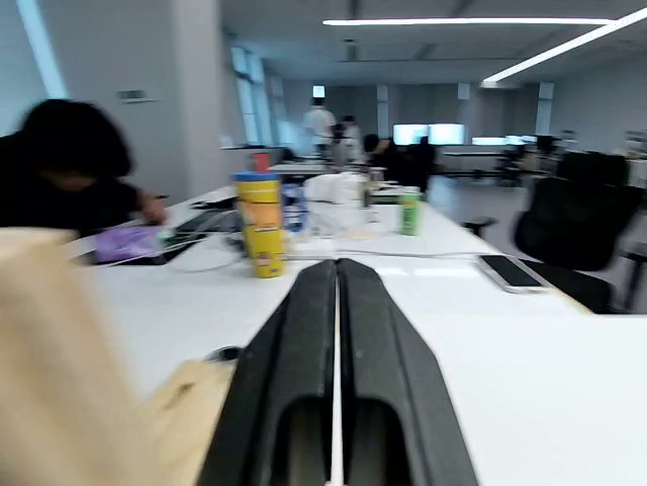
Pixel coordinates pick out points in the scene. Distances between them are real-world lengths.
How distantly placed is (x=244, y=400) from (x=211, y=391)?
289 millimetres

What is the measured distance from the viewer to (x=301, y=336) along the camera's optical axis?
0.064m

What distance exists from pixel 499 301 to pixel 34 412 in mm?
567

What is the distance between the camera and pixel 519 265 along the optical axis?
630 mm

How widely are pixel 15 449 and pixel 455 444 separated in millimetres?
149

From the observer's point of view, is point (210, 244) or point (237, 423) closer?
point (237, 423)

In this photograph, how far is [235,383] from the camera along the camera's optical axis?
60mm

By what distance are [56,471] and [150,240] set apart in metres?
0.720

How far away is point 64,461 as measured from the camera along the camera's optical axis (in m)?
0.118

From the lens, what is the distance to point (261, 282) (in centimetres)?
60.6

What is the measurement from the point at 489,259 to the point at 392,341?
0.696 metres

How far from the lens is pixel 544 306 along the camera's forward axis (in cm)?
49.9

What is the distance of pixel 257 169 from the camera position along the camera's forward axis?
0.575m

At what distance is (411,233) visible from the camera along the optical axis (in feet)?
2.958

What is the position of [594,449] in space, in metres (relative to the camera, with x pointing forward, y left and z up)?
(0.258, -0.229, -0.163)

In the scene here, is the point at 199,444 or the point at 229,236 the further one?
the point at 229,236

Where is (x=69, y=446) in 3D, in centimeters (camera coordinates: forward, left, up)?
(12.0, 10.2, -7.4)

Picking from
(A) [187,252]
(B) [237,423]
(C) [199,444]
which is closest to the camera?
(B) [237,423]

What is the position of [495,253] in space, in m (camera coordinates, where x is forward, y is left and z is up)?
(0.735, -0.401, 0.012)

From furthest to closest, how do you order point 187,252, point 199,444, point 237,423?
point 187,252 → point 199,444 → point 237,423

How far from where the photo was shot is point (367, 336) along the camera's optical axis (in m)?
0.063

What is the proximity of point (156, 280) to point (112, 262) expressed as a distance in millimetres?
201
